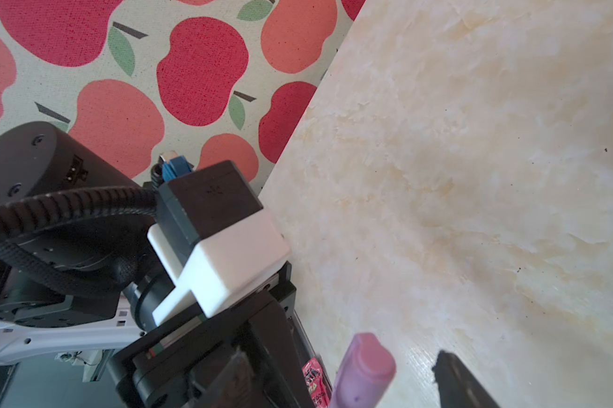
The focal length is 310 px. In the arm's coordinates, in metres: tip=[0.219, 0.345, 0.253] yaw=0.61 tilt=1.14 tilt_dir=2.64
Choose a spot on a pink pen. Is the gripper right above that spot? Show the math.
Pink pen: pixel (367, 369)
Going straight down, the gripper lands at: (341, 370)
Offset right in the picture ≈ 0.012 m
Offset up in the picture ≈ 0.000 m
Picture right, in the arm's axes = (cos(yaw), sin(yaw)) = (cos(0.61), sin(0.61)) = (0.820, 0.573)
Picture up, in the arm's axes = (-sin(yaw), cos(yaw)) = (-0.573, 0.820)
Move = offset right · picture right + offset up · picture up = 0.012 · (0.820, 0.573) + 0.000 · (-0.573, 0.820) = (0.010, 0.007) m
Target = tip + move = (0.219, 0.345) + (0.010, 0.007) = (0.229, 0.352) m
Distance to move = √(0.010² + 0.007²) = 0.012 m
Lined up (within 0.02 m)? 0.012 < 0.02, so yes
